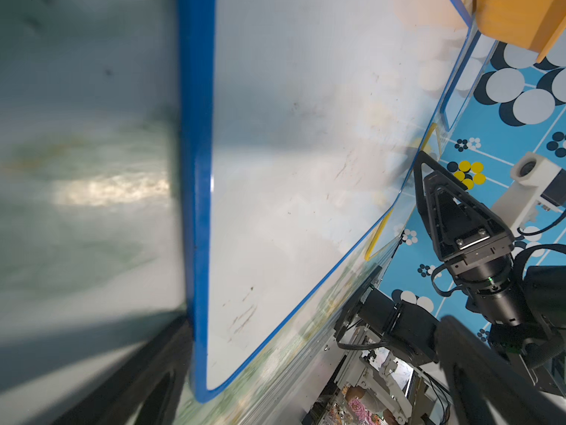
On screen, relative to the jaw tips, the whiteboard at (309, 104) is higher.
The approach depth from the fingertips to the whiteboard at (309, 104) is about 4.0 centimeters.
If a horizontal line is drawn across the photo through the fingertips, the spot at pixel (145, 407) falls below it.
